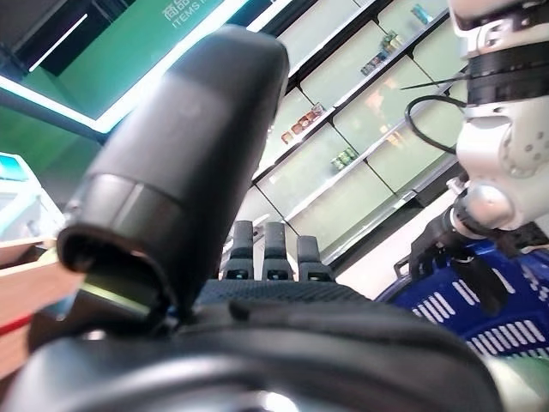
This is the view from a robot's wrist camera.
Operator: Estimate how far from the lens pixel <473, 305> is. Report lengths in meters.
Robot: Roughly 0.532 m.
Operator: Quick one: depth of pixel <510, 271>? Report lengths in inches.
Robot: Roughly 18.7 in.
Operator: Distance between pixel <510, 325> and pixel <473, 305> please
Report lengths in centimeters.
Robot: I'd say 6.7 cm.
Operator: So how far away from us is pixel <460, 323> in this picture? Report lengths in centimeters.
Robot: 54.6 cm.
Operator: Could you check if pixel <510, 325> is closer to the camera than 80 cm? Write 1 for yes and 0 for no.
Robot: 1
